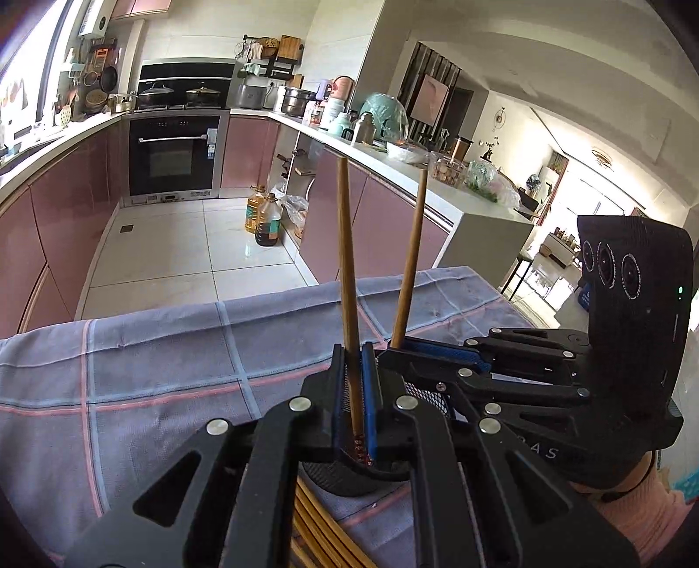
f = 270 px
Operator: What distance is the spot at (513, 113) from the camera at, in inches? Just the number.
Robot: 143.4
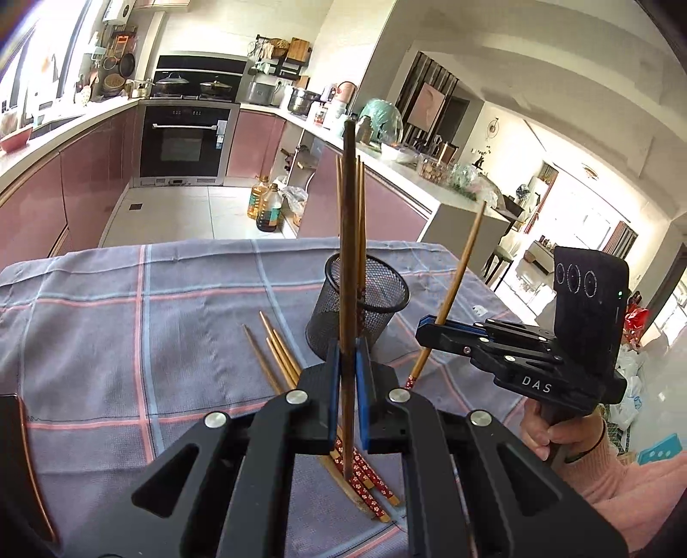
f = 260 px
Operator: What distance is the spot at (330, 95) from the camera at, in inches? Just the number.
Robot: 62.8
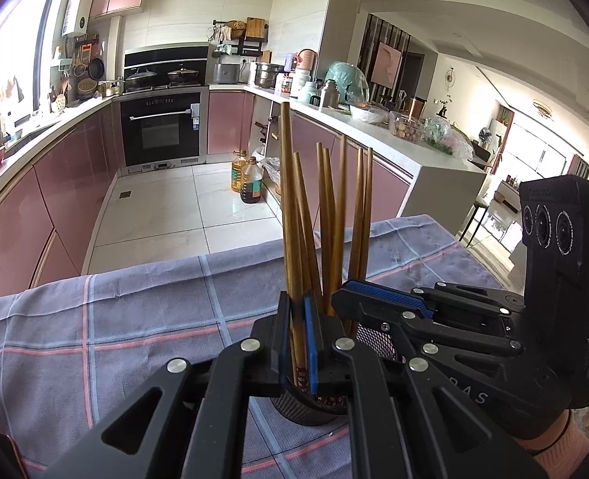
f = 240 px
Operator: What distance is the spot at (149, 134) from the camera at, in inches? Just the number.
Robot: 67.0
